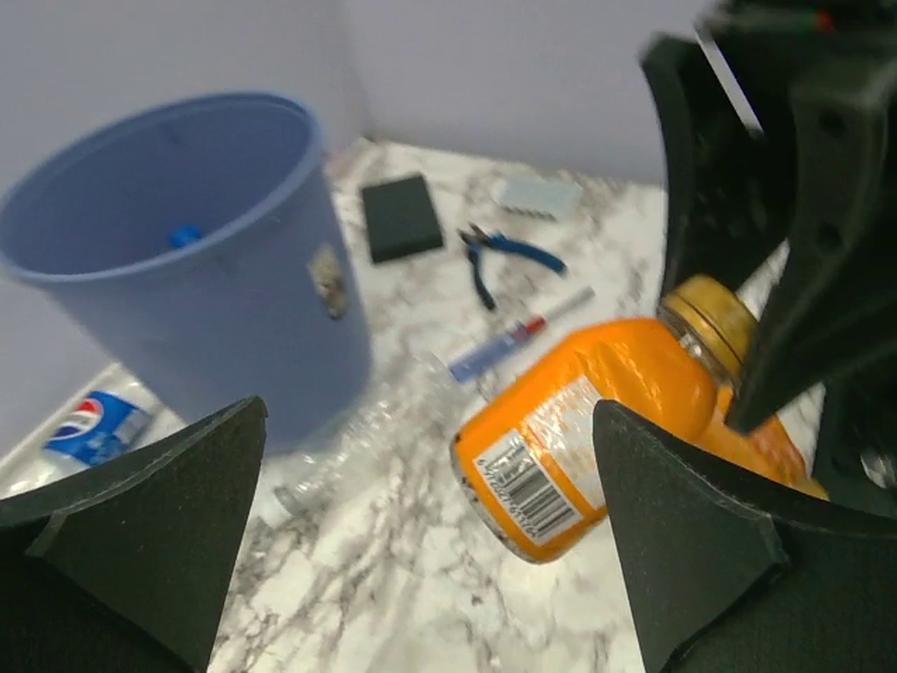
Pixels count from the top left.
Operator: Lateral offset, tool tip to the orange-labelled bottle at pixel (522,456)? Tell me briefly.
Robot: It comes to 3.1 centimetres right.
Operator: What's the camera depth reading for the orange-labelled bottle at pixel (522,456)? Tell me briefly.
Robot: 19.1 centimetres from the camera.
